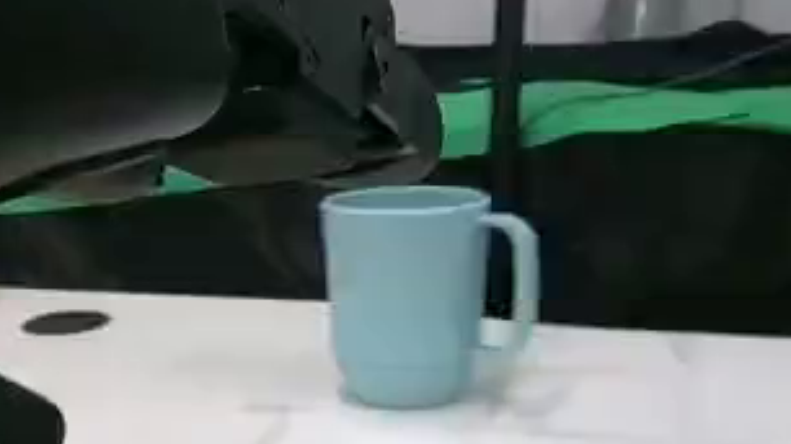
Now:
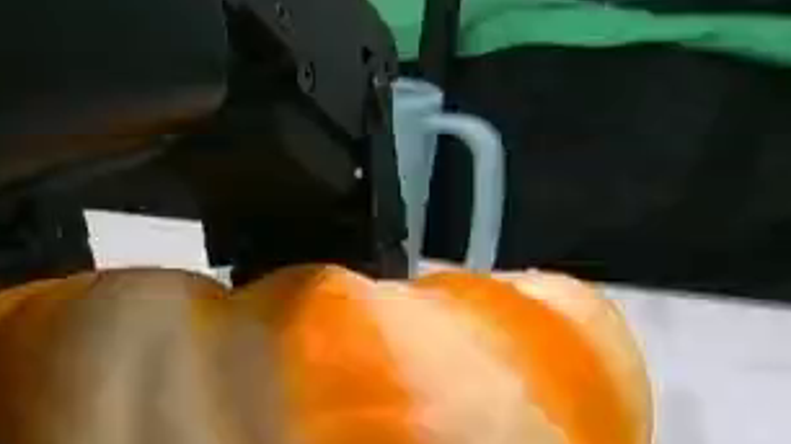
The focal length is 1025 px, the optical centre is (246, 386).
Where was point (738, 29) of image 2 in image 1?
[767, 105]
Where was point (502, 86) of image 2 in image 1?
[560, 172]
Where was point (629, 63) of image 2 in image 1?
[668, 143]
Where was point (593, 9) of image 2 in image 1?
[641, 94]
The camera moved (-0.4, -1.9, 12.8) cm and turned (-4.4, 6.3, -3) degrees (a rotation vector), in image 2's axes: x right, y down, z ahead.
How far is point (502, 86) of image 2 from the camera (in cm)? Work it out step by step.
Same point in image 1: (560, 172)
Lens distortion: small
With the camera's turn undone = (560, 172) rotated by (4.4, -6.3, 3) degrees = (457, 109)
Disparity in x = 457 − 502 = -45 px
Pixels from centre = 457 − 246 = 211 px
Depth = (focal length × move right − pixels from centre × move ahead) ÷ disparity = (1025 × (-0.4) − 211 × 12.8) ÷ (-45) = (-410 − 2700.8) ÷ (-45) = -3110.8 ÷ (-45) = 69.1 cm
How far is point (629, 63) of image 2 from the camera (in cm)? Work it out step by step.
Same point in image 1: (668, 143)
Lens distortion: small
With the camera's turn undone = (668, 143) rotated by (4.4, -6.3, 3) degrees = (562, 89)
Disparity in x = 562 − 629 = -67 px
Pixels from centre = 562 − 246 = 316 px
Depth = (focal length × move right − pixels from centre × move ahead) ÷ disparity = (1025 × (-0.4) − 316 × 12.8) ÷ (-67) = (-410 − 4044.8) ÷ (-67) = -4454.8 ÷ (-67) = 66.5 cm
